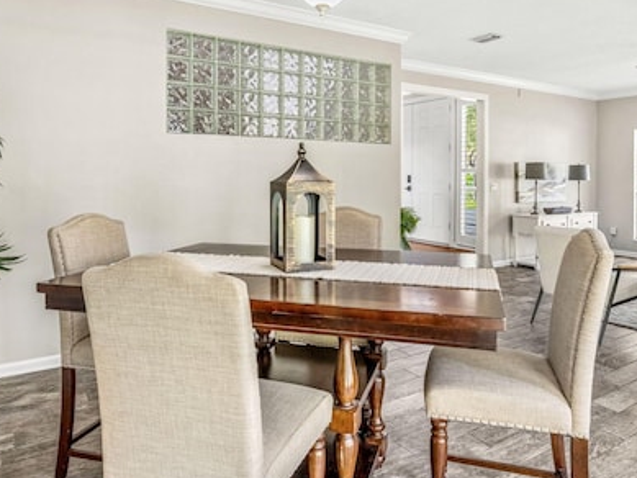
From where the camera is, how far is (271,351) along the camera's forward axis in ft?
7.13

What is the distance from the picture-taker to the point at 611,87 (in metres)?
6.76

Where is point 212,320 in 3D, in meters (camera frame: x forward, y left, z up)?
(1.15, 0.24, -0.18)

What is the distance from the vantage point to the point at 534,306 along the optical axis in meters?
4.17

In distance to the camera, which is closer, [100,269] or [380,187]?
[100,269]

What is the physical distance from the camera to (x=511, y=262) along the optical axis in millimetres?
6590

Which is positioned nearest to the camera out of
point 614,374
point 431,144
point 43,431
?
point 43,431

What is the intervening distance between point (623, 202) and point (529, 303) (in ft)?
12.3

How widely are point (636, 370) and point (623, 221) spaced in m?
4.93

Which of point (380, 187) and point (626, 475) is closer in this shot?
point (626, 475)

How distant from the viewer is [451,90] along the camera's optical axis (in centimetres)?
584

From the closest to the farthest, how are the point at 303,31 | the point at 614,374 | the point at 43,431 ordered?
1. the point at 43,431
2. the point at 614,374
3. the point at 303,31

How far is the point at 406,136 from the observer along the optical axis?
823 cm

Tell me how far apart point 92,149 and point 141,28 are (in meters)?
0.87

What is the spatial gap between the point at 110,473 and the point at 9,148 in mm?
2371

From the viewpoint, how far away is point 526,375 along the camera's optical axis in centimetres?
167

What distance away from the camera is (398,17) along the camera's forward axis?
154 inches

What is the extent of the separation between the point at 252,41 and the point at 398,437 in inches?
113

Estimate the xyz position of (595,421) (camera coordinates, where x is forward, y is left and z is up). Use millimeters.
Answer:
(2488, -1372, -895)

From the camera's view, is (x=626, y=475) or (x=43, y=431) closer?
(x=626, y=475)

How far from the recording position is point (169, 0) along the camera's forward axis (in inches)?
132

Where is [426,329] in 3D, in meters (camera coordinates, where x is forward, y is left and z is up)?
(1.36, -0.29, -0.24)

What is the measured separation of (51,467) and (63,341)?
57 centimetres
